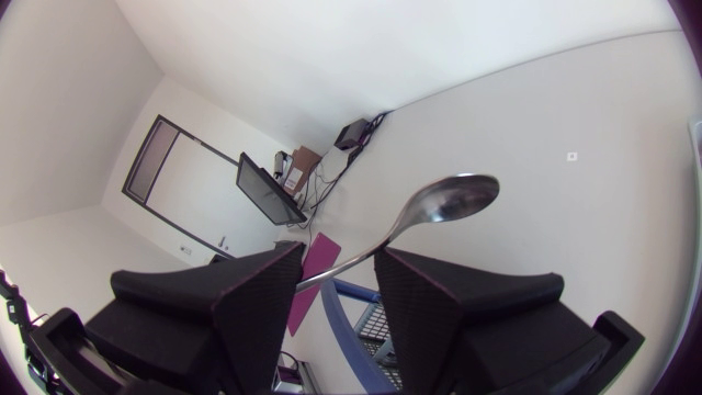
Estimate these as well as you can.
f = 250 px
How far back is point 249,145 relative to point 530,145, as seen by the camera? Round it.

236 centimeters

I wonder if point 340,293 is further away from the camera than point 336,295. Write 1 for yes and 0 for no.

1

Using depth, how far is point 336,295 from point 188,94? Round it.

308 centimeters

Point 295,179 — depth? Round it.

236 centimeters

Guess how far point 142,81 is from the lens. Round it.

198 centimeters

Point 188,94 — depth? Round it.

243 centimeters

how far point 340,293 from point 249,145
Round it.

268 centimeters

